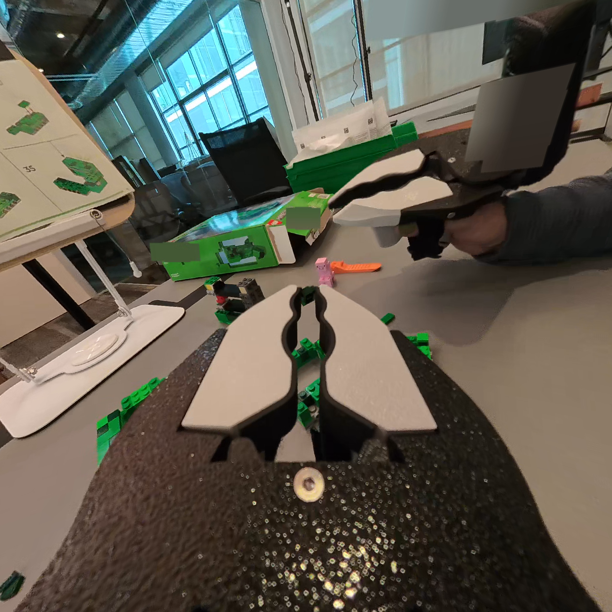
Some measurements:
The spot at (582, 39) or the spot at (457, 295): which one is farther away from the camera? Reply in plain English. Looking at the spot at (582, 39) and the spot at (457, 295), the one further back is the spot at (457, 295).
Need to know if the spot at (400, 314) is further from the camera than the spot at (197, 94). No.
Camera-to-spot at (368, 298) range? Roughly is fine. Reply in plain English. The distance between the lens and the spot at (368, 298) is 30 cm.
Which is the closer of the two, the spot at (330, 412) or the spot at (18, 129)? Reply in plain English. In this photo, of the spot at (330, 412) and the spot at (18, 129), the one closer to the camera is the spot at (330, 412).
